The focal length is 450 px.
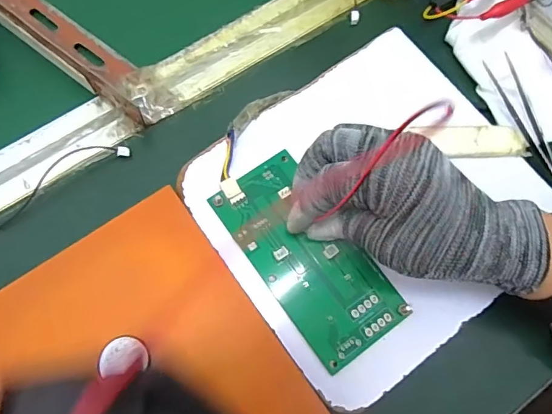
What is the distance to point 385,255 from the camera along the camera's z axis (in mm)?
252

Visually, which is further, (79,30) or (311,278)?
(79,30)

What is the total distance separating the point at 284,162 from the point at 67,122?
166 millimetres

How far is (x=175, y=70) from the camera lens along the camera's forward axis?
34.8 cm

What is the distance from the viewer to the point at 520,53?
34.9 cm

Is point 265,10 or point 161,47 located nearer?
point 265,10

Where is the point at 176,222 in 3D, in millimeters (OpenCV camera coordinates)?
(-66, 10, 296)

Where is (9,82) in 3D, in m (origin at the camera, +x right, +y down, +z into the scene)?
(-0.227, -0.106, 0.378)

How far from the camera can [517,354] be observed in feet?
1.061

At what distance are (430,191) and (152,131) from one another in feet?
0.669

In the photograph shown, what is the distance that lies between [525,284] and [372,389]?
0.105 meters

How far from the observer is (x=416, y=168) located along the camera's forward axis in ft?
0.760

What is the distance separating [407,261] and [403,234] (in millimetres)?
16

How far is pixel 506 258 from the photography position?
0.248 m

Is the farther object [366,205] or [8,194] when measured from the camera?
[8,194]

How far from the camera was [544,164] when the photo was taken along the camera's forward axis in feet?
1.073

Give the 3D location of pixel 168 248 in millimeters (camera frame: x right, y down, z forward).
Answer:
(-70, 27, 290)

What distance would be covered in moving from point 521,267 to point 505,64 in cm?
17.9

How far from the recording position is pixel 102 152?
0.320 m

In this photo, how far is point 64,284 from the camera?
0.266 m

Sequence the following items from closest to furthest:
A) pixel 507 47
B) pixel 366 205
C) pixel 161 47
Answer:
pixel 366 205
pixel 507 47
pixel 161 47

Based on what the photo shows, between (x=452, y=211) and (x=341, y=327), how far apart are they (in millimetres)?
98

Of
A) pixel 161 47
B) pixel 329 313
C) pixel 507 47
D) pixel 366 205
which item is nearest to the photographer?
pixel 366 205
